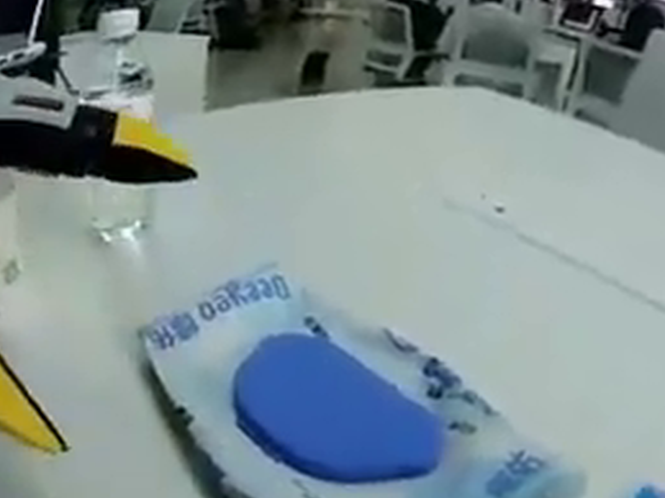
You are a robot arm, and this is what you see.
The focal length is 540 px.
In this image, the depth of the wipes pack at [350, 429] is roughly 0.23 metres.
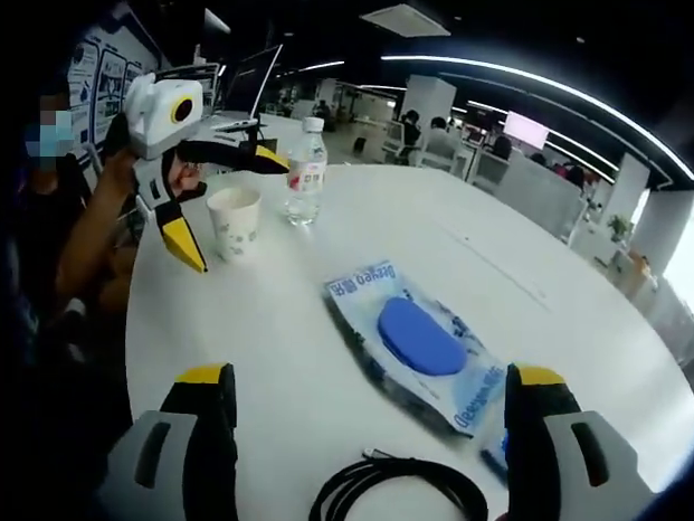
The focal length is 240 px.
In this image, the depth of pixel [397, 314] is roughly 0.25 metres.
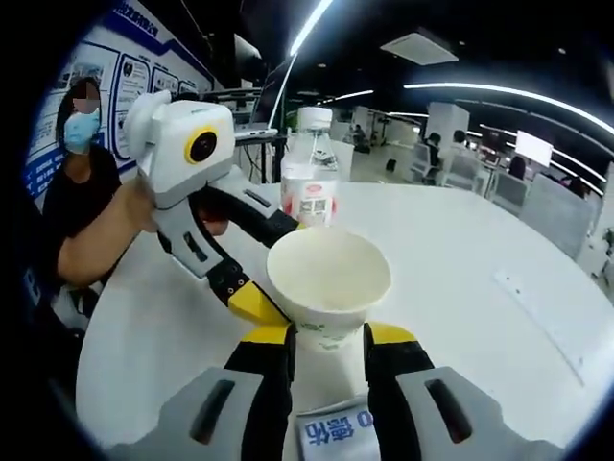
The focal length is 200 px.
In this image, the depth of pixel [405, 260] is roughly 0.28 metres.
